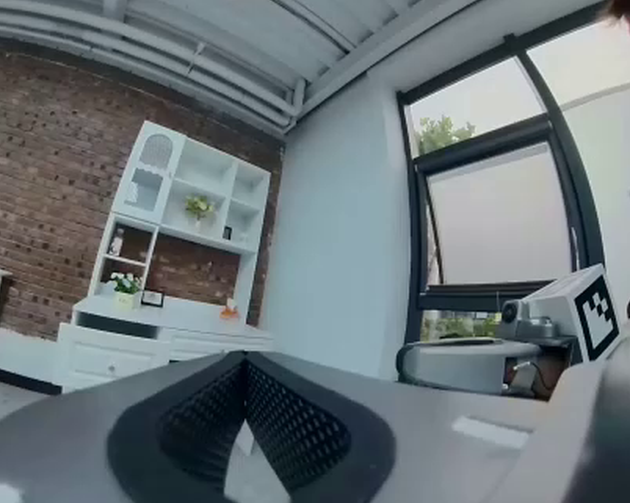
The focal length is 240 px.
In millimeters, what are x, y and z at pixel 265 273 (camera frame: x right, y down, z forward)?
(-429, 198, 2063)

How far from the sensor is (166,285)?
1.437 m

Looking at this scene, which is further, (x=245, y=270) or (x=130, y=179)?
(x=245, y=270)

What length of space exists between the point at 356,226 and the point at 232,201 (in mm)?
842

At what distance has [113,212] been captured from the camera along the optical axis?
3.191ft

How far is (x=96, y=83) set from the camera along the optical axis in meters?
1.039

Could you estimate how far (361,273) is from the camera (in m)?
1.424

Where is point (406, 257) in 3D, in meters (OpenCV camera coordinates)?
(0.539, 0.039, 1.426)

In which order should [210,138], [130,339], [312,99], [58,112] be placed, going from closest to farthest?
1. [130,339]
2. [58,112]
3. [210,138]
4. [312,99]

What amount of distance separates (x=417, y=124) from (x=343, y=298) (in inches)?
52.84

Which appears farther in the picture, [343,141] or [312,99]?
[312,99]

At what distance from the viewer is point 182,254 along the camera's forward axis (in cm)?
153.3

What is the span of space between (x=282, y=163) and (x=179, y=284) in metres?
1.541

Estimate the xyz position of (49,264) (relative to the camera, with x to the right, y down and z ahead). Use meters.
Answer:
(-1.603, 0.109, 0.872)

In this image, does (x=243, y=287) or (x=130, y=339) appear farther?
(x=243, y=287)

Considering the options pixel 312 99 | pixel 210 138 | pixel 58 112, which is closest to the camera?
pixel 58 112

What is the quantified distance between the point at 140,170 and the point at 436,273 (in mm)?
1868

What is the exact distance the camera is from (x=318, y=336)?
1.524 metres

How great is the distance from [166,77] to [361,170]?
1679 mm

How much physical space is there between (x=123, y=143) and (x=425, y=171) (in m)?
2.122

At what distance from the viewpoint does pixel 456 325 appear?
1.293m

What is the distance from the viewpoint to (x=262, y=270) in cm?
204.4

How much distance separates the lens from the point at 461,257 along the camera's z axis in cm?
137.3
